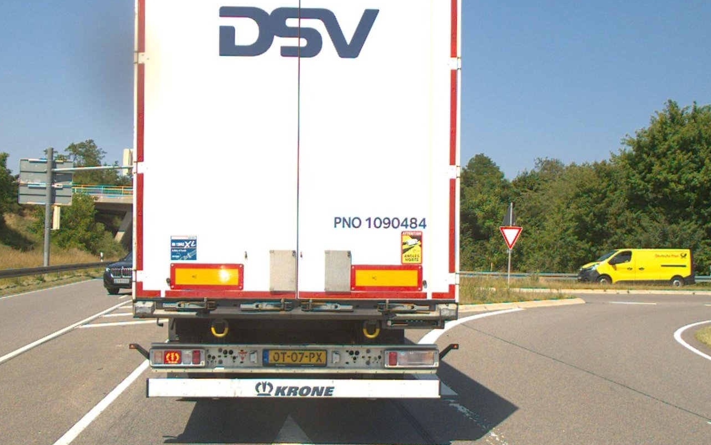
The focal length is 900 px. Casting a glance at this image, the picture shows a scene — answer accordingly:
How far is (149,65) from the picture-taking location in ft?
22.7

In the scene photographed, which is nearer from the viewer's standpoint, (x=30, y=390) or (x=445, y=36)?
(x=445, y=36)

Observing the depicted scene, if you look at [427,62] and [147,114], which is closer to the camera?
[147,114]

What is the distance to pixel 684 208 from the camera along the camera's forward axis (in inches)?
2107

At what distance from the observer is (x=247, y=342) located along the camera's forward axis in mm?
9821

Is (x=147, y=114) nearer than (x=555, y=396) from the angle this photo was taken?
Yes

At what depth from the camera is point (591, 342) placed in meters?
17.2

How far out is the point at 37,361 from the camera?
39.7ft

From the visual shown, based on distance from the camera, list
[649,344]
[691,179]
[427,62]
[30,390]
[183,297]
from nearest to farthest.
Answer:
[183,297] → [427,62] → [30,390] → [649,344] → [691,179]

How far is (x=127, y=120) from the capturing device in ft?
22.3

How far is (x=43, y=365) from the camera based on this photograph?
11.8 m

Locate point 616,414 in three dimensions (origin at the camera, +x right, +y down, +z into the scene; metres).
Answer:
(2.57, 1.82, 9.03)

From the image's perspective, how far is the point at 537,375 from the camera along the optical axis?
11.8m

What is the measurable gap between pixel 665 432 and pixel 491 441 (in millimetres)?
1757

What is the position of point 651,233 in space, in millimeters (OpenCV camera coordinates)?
(17427, 671, 54256)

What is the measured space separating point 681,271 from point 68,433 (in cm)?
4140

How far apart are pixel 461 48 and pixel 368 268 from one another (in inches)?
70.9

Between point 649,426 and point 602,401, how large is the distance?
1360mm

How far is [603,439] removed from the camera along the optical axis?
7803mm

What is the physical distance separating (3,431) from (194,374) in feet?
7.21

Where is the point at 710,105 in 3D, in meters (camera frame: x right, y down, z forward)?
(21.29, -6.65, 55.79)

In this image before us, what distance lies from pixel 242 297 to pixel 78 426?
79.5 inches

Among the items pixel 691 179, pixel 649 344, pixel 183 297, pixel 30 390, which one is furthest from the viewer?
pixel 691 179
